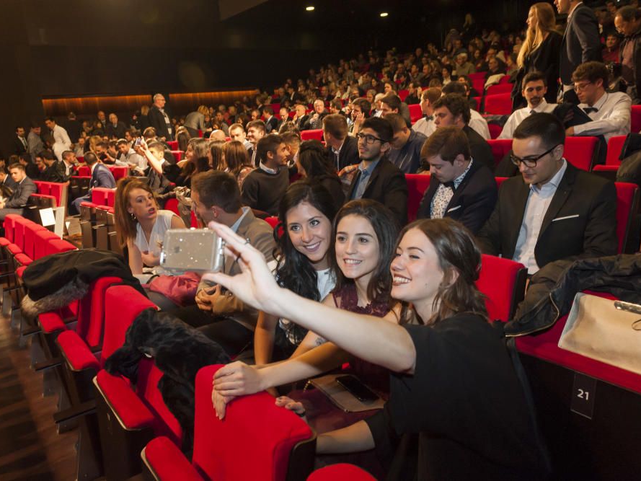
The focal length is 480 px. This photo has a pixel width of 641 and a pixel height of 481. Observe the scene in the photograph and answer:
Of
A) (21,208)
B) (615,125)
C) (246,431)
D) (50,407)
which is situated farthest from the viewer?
(21,208)

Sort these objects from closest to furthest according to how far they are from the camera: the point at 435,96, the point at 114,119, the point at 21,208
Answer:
the point at 435,96 → the point at 21,208 → the point at 114,119

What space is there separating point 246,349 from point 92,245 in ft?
11.0

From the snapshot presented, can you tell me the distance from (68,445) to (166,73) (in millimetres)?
13106

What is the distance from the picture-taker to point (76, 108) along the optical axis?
43.2 feet

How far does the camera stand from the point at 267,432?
94 centimetres

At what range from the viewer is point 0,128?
37.0 ft

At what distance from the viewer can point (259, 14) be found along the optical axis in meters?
12.6

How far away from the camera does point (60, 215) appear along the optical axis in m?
5.24

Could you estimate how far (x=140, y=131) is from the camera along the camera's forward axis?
10239mm

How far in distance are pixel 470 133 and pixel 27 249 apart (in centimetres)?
356

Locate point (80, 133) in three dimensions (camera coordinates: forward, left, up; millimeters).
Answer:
(12386, 6276, 2808)

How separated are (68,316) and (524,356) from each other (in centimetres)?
230

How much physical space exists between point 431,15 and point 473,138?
12.0 metres

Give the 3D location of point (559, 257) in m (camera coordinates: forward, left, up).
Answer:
(2.18, -1.09, -0.08)

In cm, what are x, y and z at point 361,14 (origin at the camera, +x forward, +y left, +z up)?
(1250, -108, 593)

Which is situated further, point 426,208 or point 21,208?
point 21,208

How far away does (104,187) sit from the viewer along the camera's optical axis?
251 inches

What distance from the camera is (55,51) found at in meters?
11.8

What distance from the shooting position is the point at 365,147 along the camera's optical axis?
3151mm

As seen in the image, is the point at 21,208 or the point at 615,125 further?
the point at 21,208

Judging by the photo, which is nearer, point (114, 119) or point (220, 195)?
point (220, 195)

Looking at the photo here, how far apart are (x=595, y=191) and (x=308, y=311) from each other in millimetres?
1812
